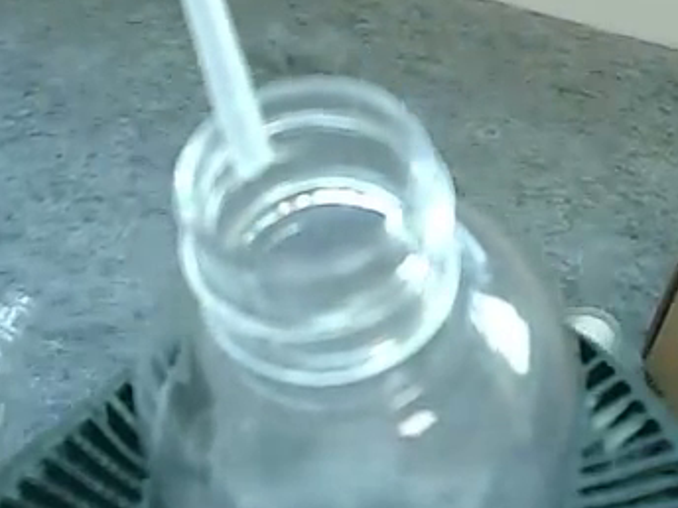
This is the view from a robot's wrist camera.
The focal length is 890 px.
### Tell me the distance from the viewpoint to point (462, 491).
Approximately 10 centimetres.

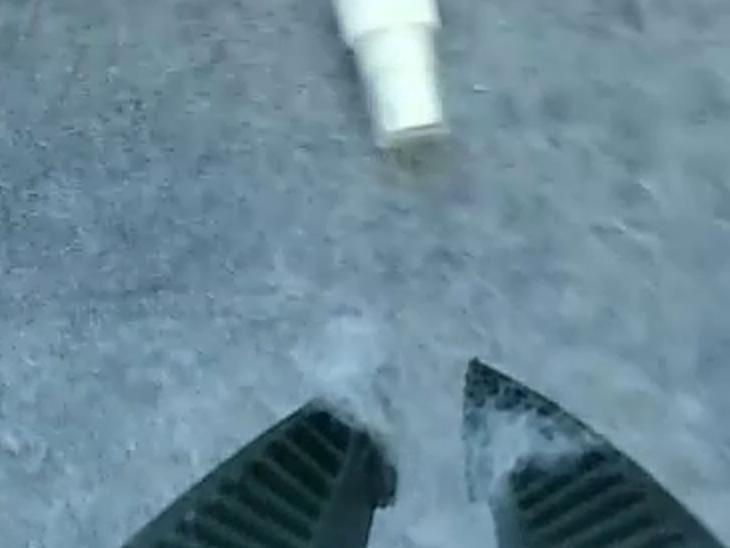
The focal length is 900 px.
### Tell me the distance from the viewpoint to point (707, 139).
Approximately 20 centimetres.

